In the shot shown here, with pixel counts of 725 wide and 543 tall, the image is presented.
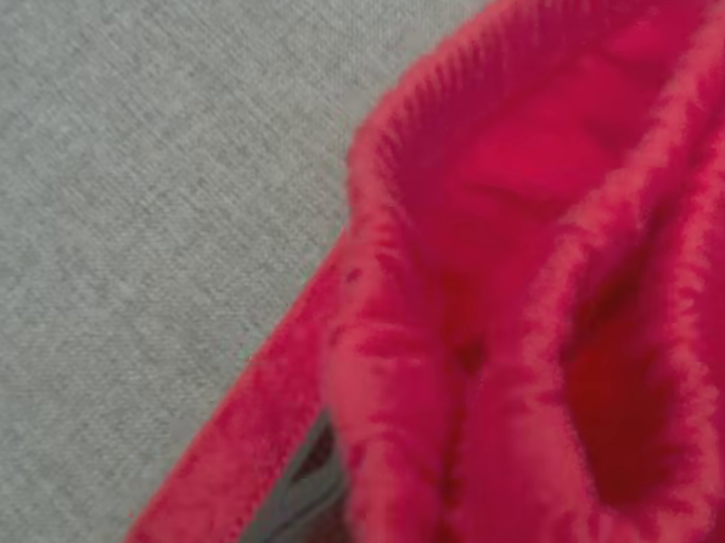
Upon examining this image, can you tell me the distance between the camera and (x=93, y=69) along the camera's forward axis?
127mm

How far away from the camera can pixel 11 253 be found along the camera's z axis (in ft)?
0.388

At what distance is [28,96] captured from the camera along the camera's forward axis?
126 mm

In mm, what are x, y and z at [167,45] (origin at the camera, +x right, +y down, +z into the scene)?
(-39, -46, 128)

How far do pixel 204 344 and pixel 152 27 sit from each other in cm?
6.7

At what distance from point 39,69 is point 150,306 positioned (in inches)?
2.14

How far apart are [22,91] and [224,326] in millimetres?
63

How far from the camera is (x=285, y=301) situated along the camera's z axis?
0.371 ft

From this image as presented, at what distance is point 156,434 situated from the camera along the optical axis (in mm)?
109

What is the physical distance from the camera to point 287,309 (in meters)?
0.112

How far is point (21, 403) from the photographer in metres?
0.112

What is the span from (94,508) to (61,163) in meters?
0.064

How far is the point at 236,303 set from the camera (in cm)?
11.4

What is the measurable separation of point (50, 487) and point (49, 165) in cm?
5.9

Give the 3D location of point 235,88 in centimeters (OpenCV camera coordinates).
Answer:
(-2.5, -3.7, 12.5)

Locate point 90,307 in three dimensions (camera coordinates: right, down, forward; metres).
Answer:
(-0.049, 0.007, 0.115)

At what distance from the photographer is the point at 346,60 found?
0.413 feet
